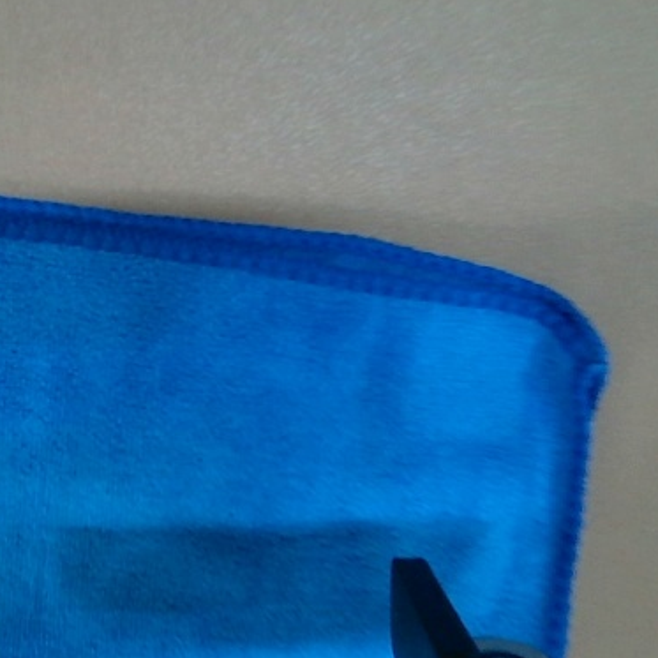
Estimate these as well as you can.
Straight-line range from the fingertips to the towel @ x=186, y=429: 4 centimetres.
